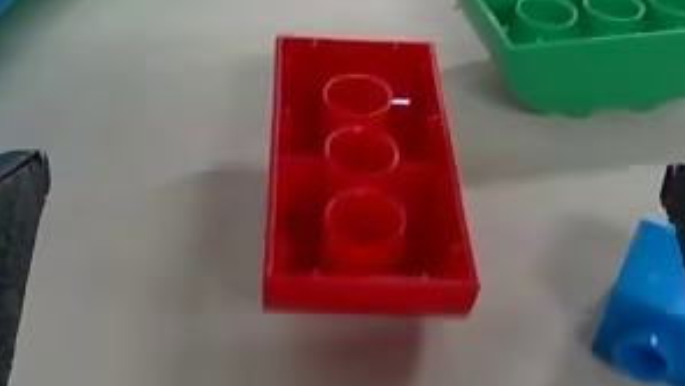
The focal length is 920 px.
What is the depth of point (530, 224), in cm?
17.6
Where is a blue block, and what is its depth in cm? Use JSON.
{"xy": [649, 336], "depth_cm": 14.2}
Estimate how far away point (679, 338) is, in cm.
14.1
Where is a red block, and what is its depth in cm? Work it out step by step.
Location: (365, 238)
Endpoints: (270, 173), (458, 180)
Apparent size = sqrt((458 - 270)^2 + (180 - 173)^2) = 188 px
Real size ≈ 3.1 cm
Depth = focal length * real size / apparent size = 920 * 3.1 / 188 = 15.2 cm
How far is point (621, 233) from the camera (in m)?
0.175
